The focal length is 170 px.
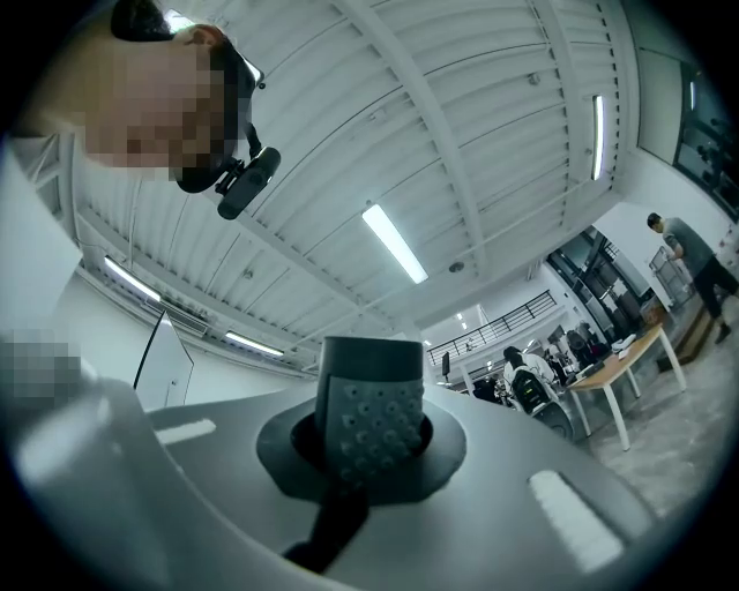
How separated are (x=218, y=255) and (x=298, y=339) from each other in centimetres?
216.5

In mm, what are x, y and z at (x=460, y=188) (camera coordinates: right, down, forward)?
(886, -986, 1465)

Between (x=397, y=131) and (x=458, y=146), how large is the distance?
0.61 meters

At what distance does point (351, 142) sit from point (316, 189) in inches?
20.31

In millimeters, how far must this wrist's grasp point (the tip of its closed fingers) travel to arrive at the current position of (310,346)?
3809

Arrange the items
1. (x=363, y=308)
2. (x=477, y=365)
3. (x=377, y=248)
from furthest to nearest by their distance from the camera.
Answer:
(x=477, y=365), (x=363, y=308), (x=377, y=248)

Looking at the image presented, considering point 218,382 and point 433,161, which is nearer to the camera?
point 433,161

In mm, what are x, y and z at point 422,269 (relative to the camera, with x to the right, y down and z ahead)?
(598, -227, 1945)

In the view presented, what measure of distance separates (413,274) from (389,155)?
49.33 inches

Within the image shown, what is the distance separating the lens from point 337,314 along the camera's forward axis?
2979 mm

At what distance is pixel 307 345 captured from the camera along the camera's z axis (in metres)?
3.46

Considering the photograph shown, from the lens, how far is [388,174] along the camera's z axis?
142.8 cm

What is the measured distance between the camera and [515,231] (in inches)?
83.06

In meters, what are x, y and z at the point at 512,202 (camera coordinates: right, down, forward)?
(1.822, -1.111, 1.735)

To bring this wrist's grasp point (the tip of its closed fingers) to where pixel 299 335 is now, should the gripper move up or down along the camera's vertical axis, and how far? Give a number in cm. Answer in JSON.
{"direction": "down", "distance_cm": 88.3}

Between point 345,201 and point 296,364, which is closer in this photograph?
point 345,201

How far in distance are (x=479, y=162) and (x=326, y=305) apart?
9.019 feet

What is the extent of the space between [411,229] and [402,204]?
329 millimetres

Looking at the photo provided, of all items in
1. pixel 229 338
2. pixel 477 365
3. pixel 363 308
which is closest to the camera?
pixel 363 308

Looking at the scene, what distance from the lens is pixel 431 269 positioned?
2.46 metres

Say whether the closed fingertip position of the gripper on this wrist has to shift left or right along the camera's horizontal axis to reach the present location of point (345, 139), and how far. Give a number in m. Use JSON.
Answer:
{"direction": "left", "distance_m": 0.186}

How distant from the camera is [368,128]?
1.11 metres

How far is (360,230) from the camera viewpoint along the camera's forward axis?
184.6 centimetres

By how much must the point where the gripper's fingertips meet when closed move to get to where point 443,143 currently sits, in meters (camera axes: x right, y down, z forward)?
(0.623, -1.263, 1.032)

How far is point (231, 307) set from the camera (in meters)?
2.44

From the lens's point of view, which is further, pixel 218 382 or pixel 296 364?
pixel 296 364

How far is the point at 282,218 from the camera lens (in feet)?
5.23
